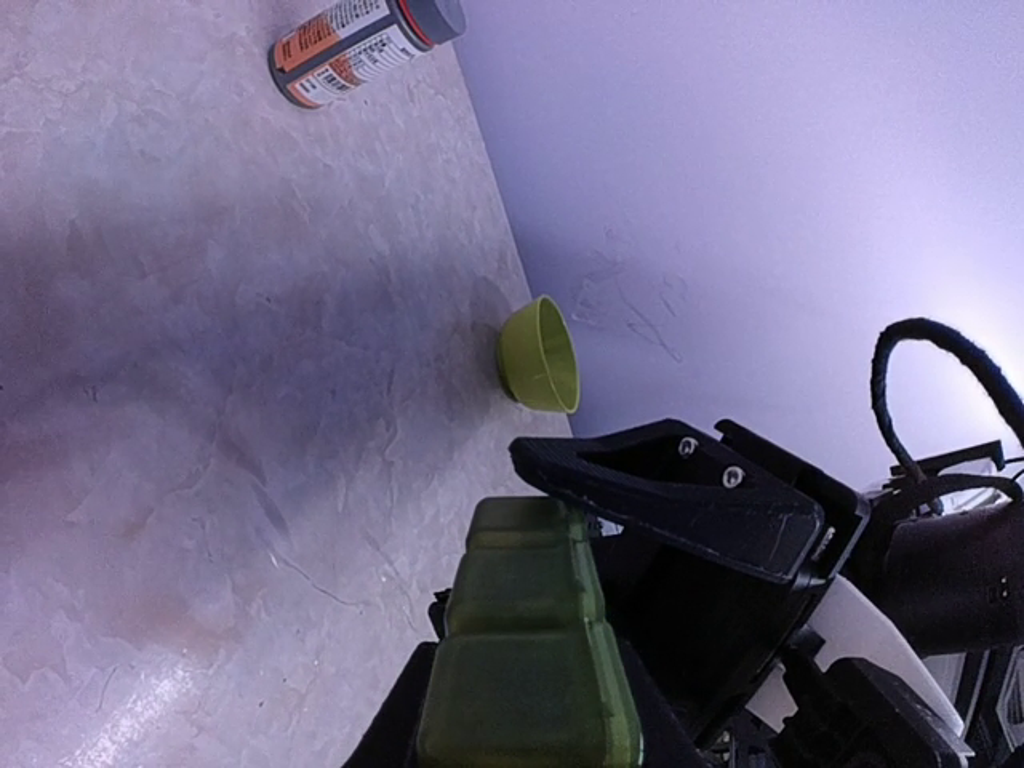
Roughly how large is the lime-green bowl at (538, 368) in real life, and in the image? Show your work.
Real size ≈ 9.3 cm
Edge pixels: (526, 308), (546, 410)
Apparent size = √((546 − 526)² + (410 − 308)²) = 104 px
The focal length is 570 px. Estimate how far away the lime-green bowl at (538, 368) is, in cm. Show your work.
Depth = focal length × real size / apparent size = 570 × 9.3 / 104 = 51.0 cm
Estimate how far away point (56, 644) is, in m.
0.12
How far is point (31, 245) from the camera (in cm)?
13.8
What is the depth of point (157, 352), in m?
0.19
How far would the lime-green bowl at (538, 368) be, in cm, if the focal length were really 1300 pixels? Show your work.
Depth = focal length × real size / apparent size = 1300 × 9.3 / 104 = 116.3 cm
